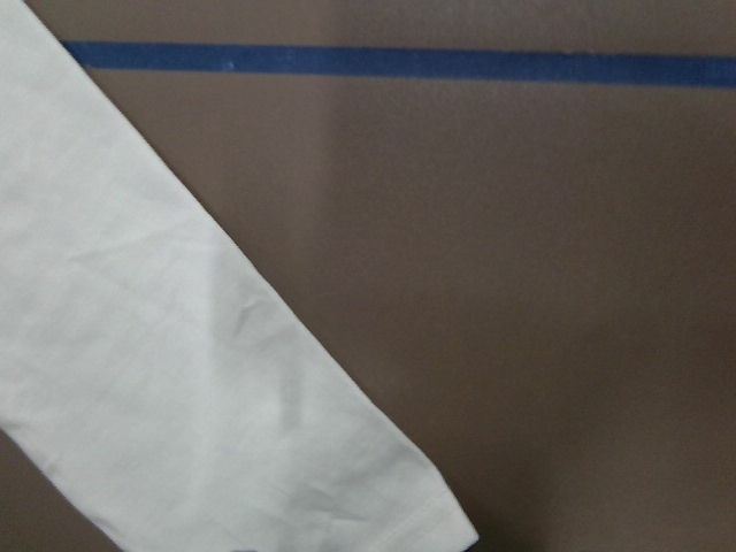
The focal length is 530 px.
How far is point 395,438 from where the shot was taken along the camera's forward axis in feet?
0.64

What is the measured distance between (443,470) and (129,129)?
173 mm

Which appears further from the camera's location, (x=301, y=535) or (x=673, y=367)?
(x=301, y=535)

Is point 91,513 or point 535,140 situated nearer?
point 535,140

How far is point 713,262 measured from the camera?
0.582 ft

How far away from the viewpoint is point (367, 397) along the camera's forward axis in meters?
0.20

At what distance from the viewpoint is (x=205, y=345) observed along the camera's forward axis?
0.667 ft

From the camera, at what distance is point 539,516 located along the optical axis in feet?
0.63

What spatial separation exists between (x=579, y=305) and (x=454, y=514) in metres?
0.09

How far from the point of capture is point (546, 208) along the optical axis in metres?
0.18

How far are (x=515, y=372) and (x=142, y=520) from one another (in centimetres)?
15.6

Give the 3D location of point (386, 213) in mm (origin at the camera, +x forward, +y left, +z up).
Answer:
(191, -6, 22)

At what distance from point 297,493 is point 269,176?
0.12m

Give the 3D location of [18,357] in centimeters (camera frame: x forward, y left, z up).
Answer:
(21.2, 14.0, -3.3)

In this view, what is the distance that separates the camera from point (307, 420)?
0.655 ft

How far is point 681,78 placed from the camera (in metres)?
0.17

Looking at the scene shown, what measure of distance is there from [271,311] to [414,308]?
0.174ft

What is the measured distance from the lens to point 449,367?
0.19 metres

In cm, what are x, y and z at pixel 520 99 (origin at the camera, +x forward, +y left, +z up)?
(18.1, -5.1, 6.0)
